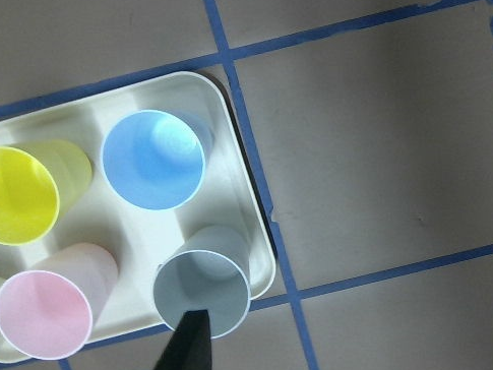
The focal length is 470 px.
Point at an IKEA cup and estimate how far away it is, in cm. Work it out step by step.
Pixel: (38, 178)
Edge pixels: (39, 140), (39, 237)
Apparent size = 237 − 140 = 97 px
Physical size ≈ 7.6 cm
Distance = focal length × physical size / apparent size = 470 × 7.6 / 97 = 36.8 cm
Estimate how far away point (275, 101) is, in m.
0.43
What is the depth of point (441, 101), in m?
0.43
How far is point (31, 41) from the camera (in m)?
0.41
